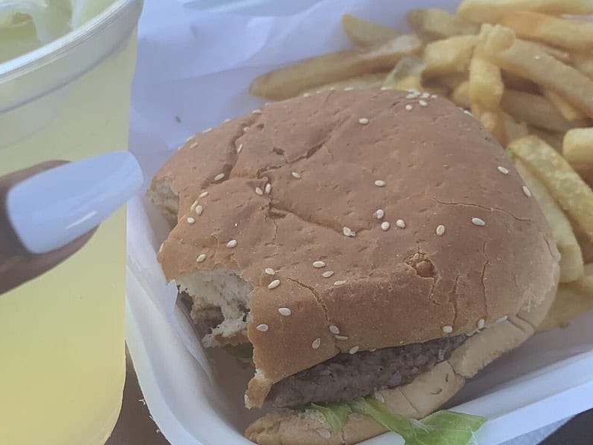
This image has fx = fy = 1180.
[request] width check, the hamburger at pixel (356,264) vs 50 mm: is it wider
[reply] yes
